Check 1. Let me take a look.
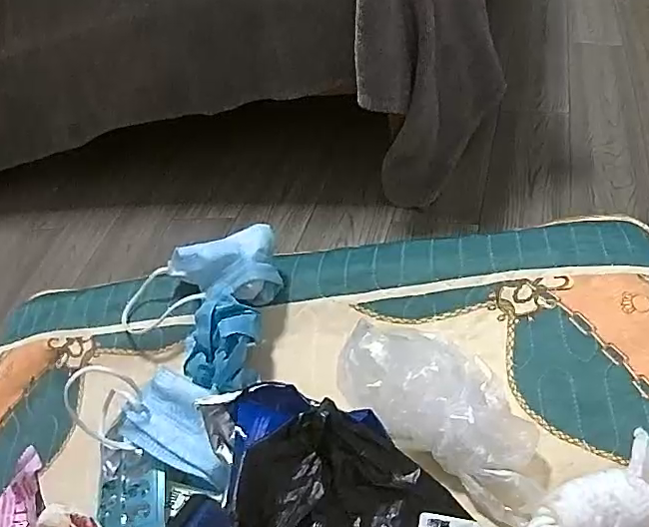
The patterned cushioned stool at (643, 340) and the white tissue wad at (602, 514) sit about 131 mm from each other.
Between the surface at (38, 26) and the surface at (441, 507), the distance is 976 mm.
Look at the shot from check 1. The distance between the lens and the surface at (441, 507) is 235 mm.
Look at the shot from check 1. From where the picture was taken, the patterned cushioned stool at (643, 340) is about 319 mm away.
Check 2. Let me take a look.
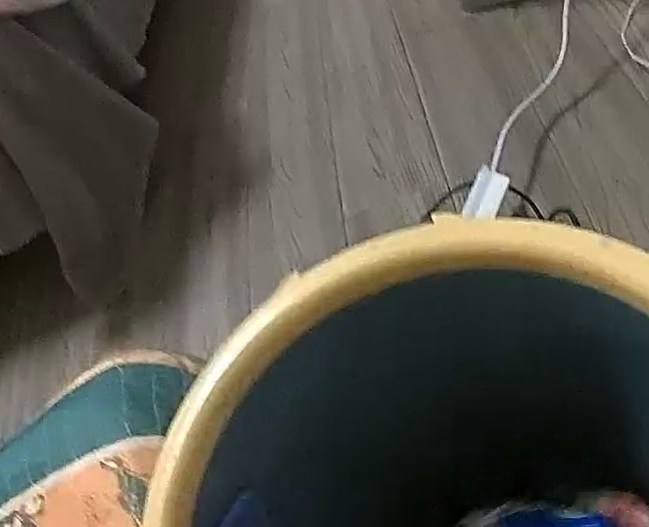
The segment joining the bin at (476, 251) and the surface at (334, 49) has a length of 712 mm.
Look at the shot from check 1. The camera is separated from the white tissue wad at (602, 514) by 226 mm.
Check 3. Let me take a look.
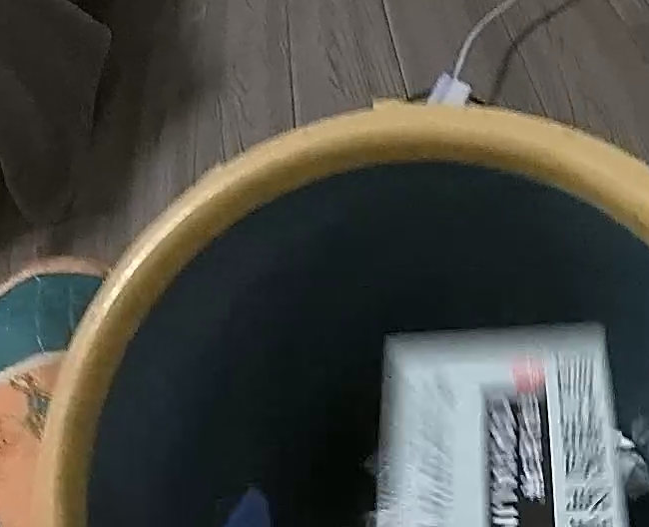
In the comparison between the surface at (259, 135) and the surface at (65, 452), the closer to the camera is the surface at (65, 452).
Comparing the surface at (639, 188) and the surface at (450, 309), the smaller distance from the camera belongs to the surface at (639, 188).
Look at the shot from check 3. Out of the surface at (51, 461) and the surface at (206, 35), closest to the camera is the surface at (51, 461).
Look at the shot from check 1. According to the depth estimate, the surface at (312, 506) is 225 mm from the camera.
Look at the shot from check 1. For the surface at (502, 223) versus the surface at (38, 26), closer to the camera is the surface at (502, 223).
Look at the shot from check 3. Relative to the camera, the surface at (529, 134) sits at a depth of 197 mm.
